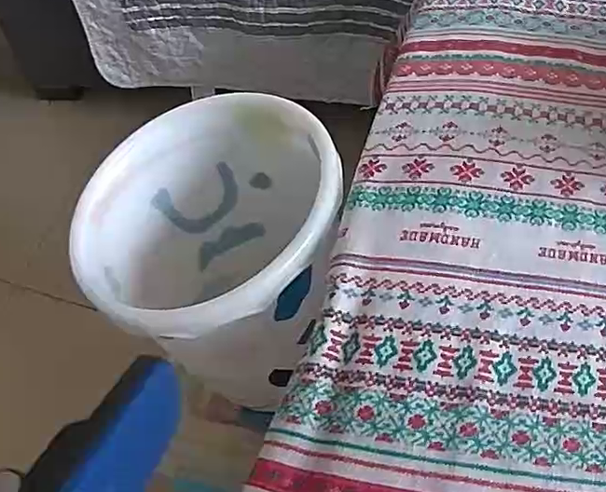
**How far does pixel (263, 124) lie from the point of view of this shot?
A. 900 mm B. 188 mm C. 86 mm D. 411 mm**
D. 411 mm

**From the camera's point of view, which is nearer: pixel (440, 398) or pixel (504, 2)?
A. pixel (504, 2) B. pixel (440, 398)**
B. pixel (440, 398)

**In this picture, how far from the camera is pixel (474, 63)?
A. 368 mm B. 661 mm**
A. 368 mm

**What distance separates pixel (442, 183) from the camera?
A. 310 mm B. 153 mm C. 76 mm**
A. 310 mm

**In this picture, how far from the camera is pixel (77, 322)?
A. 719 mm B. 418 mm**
A. 719 mm

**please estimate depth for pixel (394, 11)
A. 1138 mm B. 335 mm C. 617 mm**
C. 617 mm

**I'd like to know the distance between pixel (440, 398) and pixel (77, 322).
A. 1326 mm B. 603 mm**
B. 603 mm

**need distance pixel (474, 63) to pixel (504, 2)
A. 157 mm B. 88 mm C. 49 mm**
B. 88 mm

